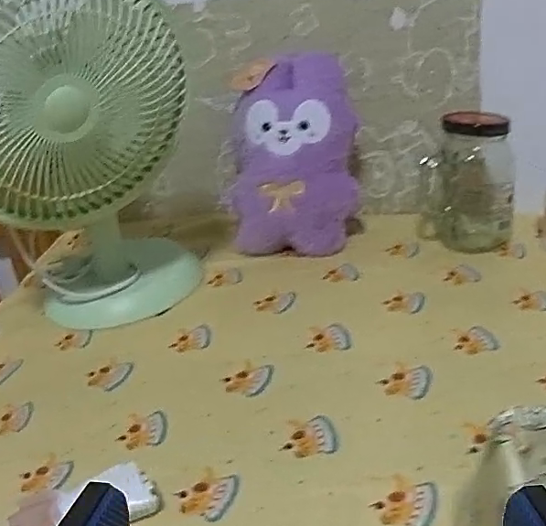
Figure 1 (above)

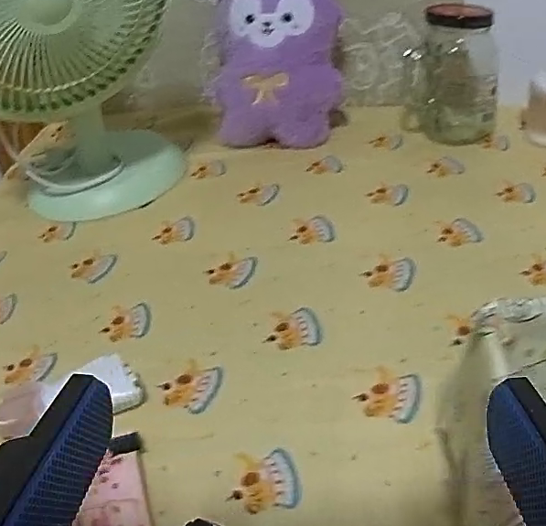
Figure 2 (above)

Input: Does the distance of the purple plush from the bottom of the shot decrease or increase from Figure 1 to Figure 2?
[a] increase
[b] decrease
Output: a
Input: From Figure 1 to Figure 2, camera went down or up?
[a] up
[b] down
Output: b
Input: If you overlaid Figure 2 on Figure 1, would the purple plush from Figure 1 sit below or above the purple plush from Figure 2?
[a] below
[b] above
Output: a
